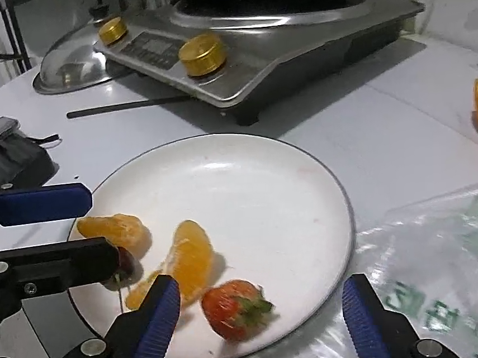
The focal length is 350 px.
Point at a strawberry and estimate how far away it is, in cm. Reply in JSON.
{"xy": [236, 309], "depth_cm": 15.8}
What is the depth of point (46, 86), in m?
0.511
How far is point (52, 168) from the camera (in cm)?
31.3
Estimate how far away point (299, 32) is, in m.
0.313
